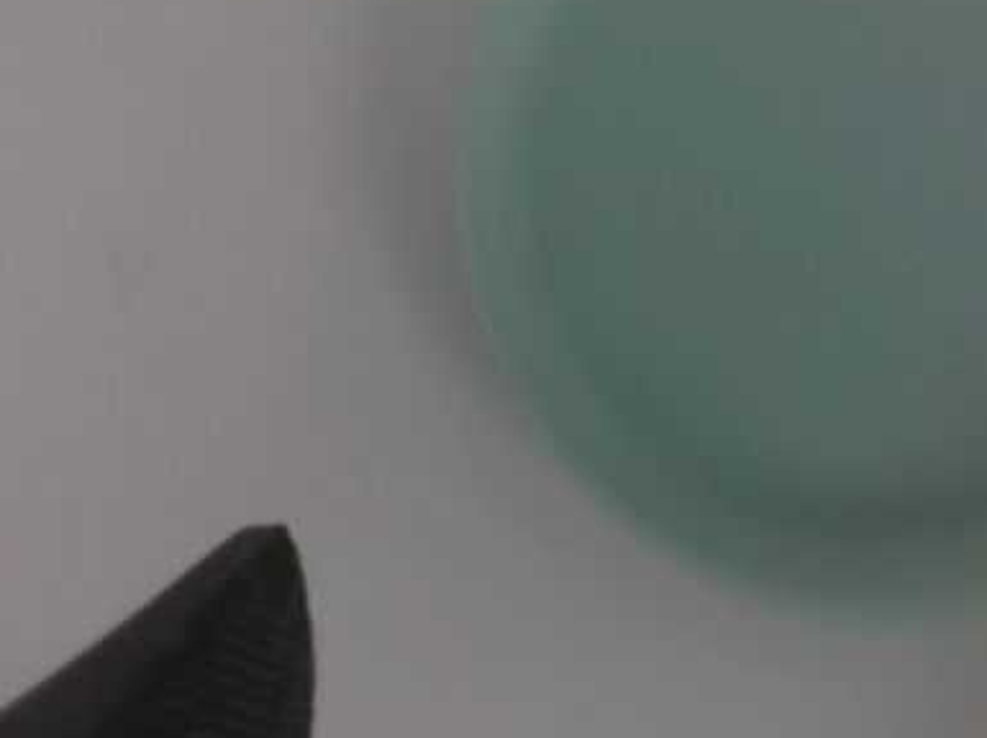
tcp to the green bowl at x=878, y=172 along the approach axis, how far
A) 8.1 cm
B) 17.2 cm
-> B
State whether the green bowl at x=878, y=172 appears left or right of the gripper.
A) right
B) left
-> A
